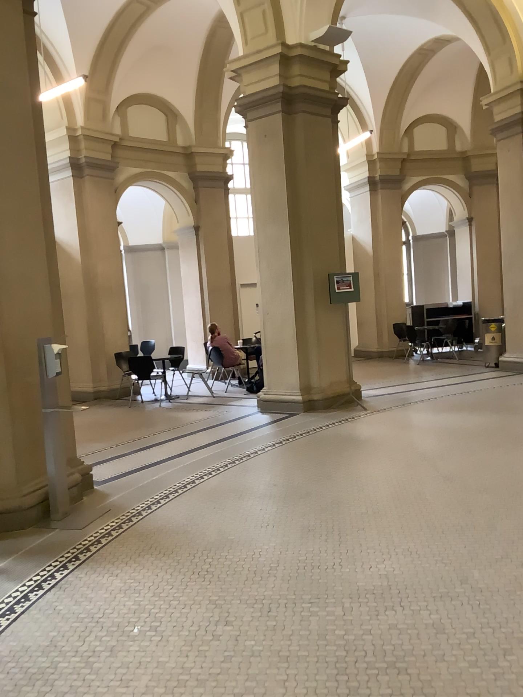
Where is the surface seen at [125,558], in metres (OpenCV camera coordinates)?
(-0.82, 1.27, 3.48)

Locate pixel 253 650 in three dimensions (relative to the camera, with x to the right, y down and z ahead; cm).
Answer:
(-4, 130, 247)

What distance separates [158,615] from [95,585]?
54cm

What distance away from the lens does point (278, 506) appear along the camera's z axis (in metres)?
4.17

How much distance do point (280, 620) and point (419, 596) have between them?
69 centimetres

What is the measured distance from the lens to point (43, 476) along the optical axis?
14.0 ft

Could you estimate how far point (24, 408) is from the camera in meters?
4.27

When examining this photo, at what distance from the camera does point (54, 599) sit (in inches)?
120

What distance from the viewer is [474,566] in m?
3.05

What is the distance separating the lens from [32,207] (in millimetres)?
4395

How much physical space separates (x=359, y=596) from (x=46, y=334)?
297 cm

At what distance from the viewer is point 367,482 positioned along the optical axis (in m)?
4.52

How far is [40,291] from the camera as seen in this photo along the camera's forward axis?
445 cm

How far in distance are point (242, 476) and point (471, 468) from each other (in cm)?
187

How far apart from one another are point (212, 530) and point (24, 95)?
3502 mm

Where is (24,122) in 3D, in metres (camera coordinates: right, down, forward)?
(-1.79, -1.69, 4.36)

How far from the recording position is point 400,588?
9.47 ft
